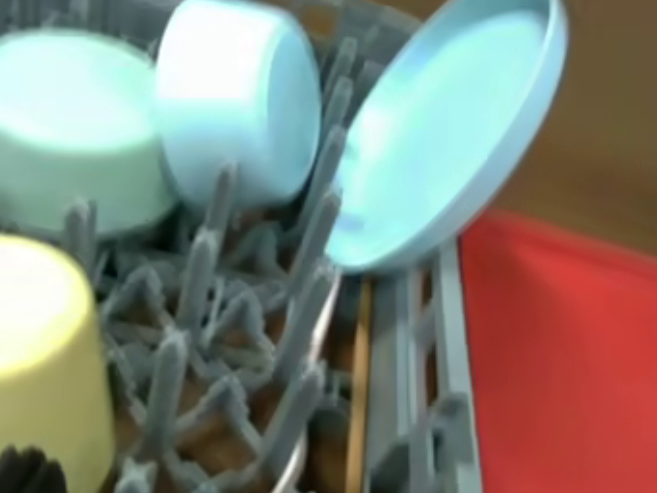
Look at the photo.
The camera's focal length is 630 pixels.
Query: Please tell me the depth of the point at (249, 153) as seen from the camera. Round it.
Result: 0.31 meters
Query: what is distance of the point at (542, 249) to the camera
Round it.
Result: 0.48 meters
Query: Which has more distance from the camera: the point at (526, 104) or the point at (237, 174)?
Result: The point at (237, 174)
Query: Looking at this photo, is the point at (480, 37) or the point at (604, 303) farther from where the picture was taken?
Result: The point at (604, 303)
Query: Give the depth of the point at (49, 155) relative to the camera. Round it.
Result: 0.28 meters
